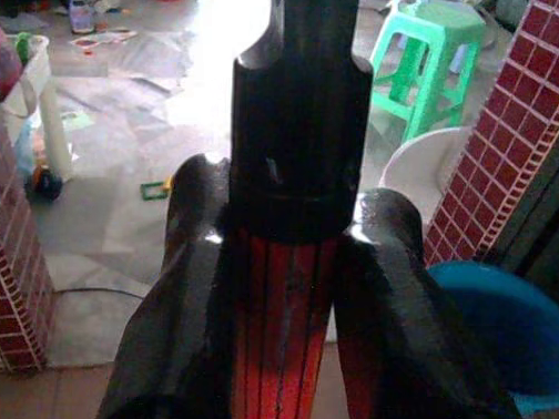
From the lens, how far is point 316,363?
0.335 feet

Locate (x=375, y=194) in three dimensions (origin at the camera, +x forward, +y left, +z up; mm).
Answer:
(95, -20, 3)

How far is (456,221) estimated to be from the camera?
0.982 meters

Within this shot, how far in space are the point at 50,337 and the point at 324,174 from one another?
38.24 inches

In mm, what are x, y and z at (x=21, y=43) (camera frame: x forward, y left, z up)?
(961, 570, 367)

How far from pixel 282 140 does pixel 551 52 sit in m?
0.848

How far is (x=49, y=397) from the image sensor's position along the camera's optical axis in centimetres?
80.5

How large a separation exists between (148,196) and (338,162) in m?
1.233

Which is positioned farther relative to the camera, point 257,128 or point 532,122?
point 532,122

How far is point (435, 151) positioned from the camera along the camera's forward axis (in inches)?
52.31

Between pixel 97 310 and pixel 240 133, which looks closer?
pixel 240 133

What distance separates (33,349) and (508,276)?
86.0 cm

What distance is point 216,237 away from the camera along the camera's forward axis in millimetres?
76

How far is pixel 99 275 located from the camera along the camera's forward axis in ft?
3.343

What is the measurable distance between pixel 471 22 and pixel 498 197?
0.828 metres

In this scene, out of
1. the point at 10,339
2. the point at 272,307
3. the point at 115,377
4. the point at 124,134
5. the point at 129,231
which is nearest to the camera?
the point at 115,377

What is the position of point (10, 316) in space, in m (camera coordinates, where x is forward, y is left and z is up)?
(0.726, 0.445, -0.177)

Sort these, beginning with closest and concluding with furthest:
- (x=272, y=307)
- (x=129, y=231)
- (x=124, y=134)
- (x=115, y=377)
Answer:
1. (x=115, y=377)
2. (x=272, y=307)
3. (x=129, y=231)
4. (x=124, y=134)

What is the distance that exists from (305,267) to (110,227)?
1.141 metres

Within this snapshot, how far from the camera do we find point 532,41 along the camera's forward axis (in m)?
0.783

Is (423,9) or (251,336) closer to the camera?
(251,336)

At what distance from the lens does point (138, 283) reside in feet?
3.345

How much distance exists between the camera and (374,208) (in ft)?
0.290
